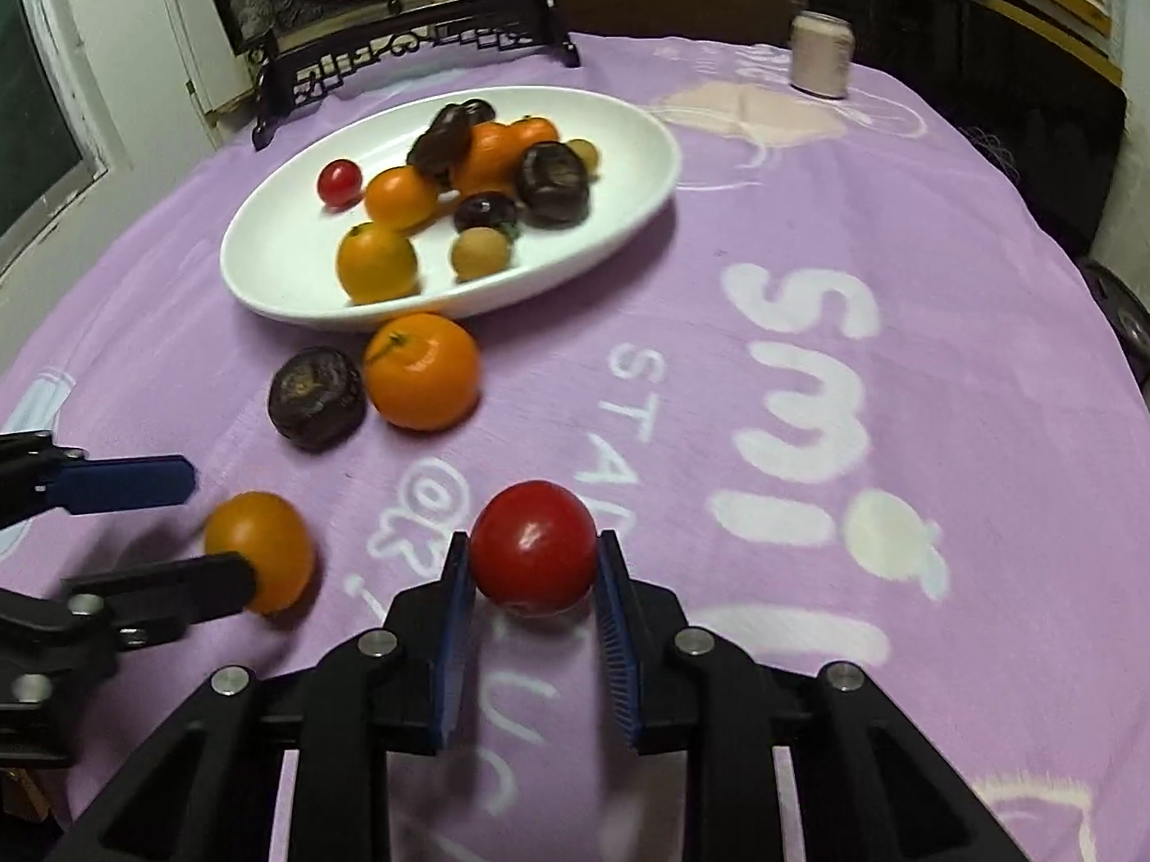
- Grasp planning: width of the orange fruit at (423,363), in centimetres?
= 3.9
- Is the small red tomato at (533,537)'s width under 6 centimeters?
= Yes.
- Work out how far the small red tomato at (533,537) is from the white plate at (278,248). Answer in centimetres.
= 24.7
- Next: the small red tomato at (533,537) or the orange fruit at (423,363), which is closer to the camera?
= small red tomato
